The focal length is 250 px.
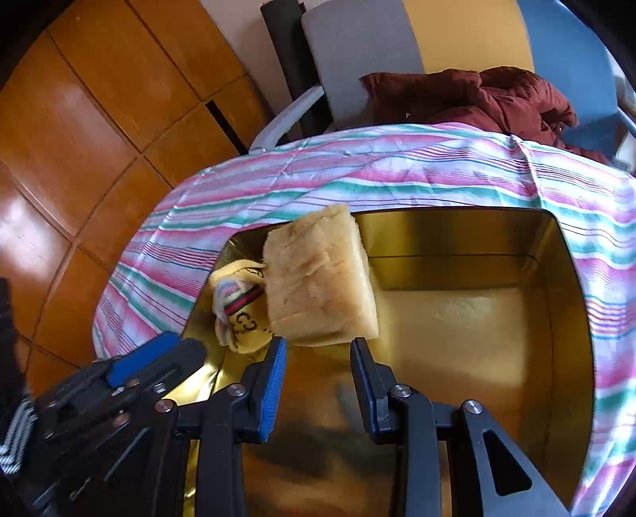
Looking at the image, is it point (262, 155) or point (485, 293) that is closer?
point (485, 293)

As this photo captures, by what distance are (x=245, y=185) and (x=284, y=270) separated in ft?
1.031

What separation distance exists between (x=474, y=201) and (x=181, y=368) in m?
0.251

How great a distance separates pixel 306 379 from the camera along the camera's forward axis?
0.550 ft

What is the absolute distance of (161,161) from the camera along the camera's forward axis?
0.706 meters

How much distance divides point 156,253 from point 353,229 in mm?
448

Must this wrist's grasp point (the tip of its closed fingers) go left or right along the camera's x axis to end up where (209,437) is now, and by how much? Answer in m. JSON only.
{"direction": "left", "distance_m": 0.030}

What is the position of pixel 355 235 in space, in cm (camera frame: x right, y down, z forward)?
(1.9, -2.2, 12.2)

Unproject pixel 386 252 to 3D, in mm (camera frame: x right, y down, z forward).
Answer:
(54, -20, 184)

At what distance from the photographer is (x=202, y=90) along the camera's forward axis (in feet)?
2.430

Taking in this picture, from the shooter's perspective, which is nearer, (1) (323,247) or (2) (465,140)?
(1) (323,247)

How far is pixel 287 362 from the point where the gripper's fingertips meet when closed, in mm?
64

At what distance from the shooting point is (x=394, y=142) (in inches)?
10.79

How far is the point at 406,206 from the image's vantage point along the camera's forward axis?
0.693 ft

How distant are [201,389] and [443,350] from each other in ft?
0.638

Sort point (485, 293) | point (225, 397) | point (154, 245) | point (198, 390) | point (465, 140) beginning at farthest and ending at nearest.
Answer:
point (154, 245) > point (465, 140) > point (198, 390) > point (485, 293) > point (225, 397)

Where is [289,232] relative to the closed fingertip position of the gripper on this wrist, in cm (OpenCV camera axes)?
(-1.7, -6.3, 0.6)

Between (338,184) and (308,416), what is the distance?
0.233 meters

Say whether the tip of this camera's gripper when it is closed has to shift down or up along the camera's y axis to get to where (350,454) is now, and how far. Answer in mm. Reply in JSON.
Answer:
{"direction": "down", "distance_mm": 76}

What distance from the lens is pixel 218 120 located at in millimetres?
865

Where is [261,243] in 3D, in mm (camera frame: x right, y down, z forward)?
(-50, -31, 215)

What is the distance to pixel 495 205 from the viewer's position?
170 mm

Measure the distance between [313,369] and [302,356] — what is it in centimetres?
1.5

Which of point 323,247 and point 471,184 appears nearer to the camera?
point 323,247

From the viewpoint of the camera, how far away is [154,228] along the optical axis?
504 mm

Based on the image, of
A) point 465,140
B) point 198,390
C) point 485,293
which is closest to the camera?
point 485,293

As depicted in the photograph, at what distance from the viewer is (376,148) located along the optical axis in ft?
0.925
